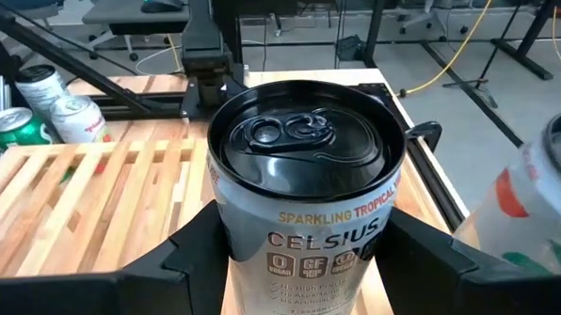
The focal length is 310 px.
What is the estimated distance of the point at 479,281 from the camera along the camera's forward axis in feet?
0.186

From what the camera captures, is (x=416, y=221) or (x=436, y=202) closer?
(x=416, y=221)

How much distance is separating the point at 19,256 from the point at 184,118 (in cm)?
42.2

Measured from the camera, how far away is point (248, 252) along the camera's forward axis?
0.083 metres

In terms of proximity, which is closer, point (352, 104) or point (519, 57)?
point (352, 104)

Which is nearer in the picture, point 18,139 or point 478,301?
point 478,301

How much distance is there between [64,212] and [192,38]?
14.59 inches

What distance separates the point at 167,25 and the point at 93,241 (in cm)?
83.5

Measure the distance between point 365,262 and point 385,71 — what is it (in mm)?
2714

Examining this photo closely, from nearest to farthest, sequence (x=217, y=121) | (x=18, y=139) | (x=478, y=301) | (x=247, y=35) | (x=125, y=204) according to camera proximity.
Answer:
(x=478, y=301) → (x=217, y=121) → (x=125, y=204) → (x=18, y=139) → (x=247, y=35)

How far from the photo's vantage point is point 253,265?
3.39 inches

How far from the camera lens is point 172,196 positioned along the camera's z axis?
0.273 m

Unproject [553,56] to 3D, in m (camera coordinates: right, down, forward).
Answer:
(2.518, -0.928, 2.799)

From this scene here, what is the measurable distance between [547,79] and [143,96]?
3.152 metres

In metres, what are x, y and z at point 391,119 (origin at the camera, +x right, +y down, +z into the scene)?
(0.032, -0.011, 0.087)

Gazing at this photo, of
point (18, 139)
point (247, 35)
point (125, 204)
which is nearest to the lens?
point (125, 204)

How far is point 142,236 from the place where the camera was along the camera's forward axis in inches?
9.51

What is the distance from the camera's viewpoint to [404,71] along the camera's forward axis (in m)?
2.557

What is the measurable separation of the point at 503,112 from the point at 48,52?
8.484 ft

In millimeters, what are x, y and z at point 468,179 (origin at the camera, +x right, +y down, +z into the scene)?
(1044, 121, 1687)

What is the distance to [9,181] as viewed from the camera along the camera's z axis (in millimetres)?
283

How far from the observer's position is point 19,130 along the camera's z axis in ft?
1.373

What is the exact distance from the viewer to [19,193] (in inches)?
10.70
